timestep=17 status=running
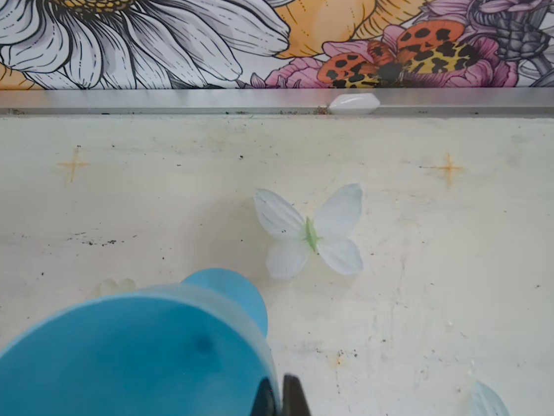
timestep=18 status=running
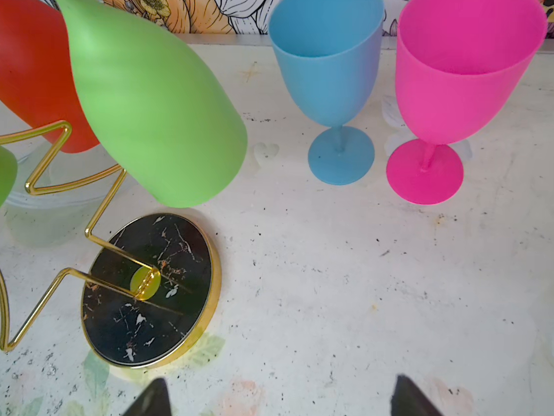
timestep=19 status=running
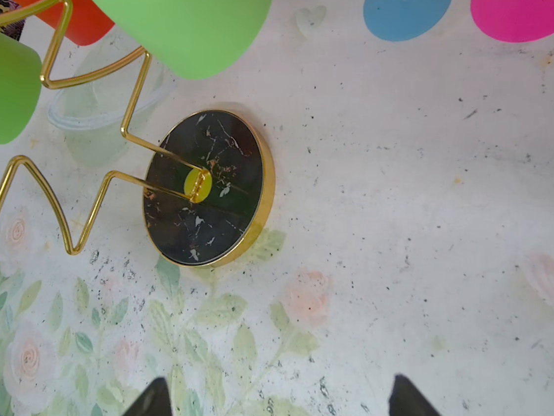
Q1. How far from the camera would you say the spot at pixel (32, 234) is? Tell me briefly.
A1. Close to 19.1 in.

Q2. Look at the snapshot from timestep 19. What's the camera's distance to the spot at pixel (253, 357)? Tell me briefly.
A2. It's 11.9 in away.

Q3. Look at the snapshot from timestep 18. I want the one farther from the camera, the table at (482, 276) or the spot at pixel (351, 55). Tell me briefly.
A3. It would be the table at (482, 276).

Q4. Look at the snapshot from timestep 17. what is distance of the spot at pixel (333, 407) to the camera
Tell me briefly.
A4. Looks like 10.9 in.

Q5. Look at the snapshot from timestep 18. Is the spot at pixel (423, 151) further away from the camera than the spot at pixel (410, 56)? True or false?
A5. true

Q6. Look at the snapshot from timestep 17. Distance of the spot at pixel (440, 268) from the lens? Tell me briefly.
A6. I'd estimate 11.7 in.

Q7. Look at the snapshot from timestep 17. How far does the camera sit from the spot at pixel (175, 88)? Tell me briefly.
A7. Roughly 15.0 in from the viewpoint.

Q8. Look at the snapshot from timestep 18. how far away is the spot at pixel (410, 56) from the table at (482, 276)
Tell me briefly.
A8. About 7.8 in, straight-line.

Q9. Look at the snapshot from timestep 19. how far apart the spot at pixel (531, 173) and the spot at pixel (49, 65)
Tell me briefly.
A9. Roughly 12.7 in in a straight line.

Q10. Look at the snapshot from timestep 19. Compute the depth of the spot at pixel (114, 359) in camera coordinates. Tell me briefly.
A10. 14.7 in, roughly.

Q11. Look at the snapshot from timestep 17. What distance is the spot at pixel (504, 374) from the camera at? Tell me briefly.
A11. The depth is 10.8 in.

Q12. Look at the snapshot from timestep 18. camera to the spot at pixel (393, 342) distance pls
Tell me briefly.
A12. I'd estimate 11.5 in.

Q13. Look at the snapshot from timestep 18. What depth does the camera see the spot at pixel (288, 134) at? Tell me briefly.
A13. It's 16.3 in away.

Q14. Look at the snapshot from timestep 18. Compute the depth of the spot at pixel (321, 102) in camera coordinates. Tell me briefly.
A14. Somewhere near 10.3 in.

